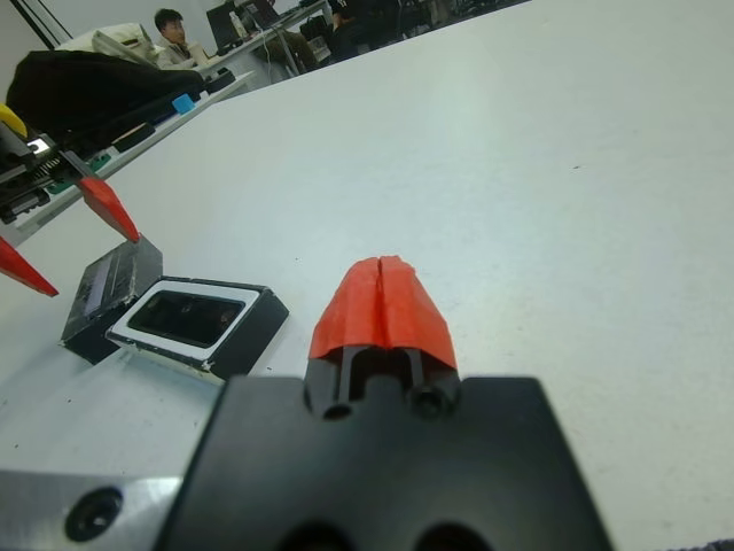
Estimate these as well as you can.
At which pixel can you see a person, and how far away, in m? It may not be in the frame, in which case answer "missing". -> (172, 29), 2.16 m
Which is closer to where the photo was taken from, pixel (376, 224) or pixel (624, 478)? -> Pixel (624, 478) is nearer the lens.
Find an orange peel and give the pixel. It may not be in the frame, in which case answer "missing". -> missing
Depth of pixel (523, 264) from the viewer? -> It's 0.15 m away.
